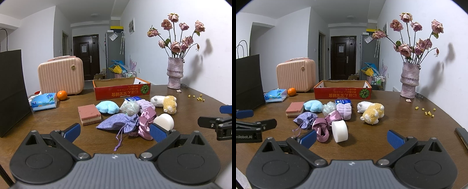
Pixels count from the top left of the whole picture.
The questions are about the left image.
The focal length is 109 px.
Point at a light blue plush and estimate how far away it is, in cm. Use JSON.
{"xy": [108, 107], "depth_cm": 42.1}
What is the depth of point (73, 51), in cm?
433.1
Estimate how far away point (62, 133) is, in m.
0.10
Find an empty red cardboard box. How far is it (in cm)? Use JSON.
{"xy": [122, 90], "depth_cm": 59.0}
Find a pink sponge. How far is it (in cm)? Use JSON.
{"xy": [89, 114], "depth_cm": 36.7}
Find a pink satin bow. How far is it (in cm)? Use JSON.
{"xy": [145, 122], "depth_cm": 28.1}
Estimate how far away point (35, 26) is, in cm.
191.1
